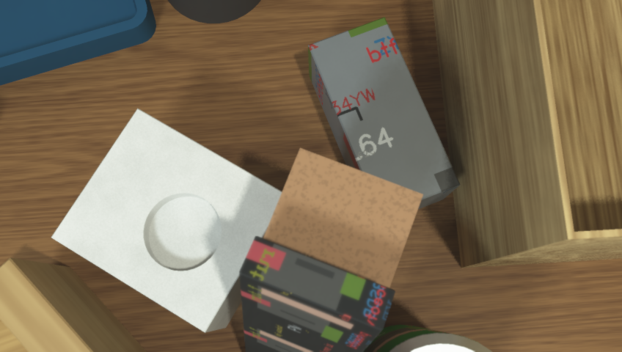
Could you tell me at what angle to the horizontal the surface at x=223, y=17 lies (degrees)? about 90 degrees
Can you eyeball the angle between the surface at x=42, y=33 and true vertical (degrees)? about 90 degrees
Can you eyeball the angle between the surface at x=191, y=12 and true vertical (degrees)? about 0 degrees
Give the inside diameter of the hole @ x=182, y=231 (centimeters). about 3.9 centimetres
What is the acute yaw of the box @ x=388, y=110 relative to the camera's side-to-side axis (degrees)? about 69 degrees
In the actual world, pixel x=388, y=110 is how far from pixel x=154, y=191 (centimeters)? about 13.3 centimetres
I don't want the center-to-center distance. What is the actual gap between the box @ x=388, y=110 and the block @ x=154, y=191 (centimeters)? about 4.2 centimetres
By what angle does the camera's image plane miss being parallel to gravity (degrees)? about 78 degrees
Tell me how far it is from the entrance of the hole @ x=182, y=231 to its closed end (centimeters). about 1.0 centimetres
